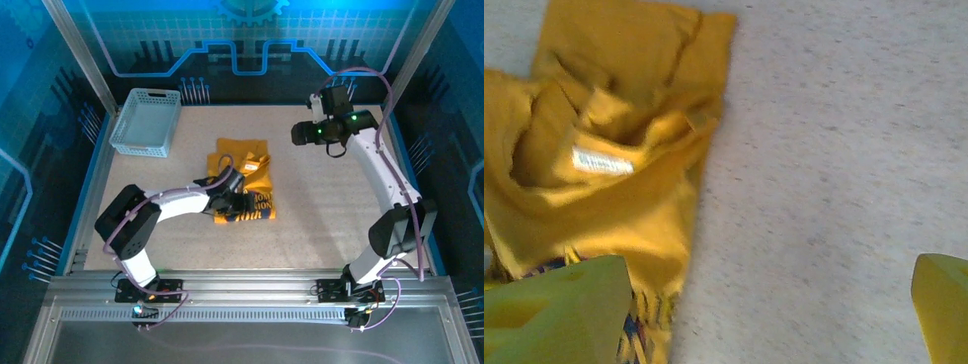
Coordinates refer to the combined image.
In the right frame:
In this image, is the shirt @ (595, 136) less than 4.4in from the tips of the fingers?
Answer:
no
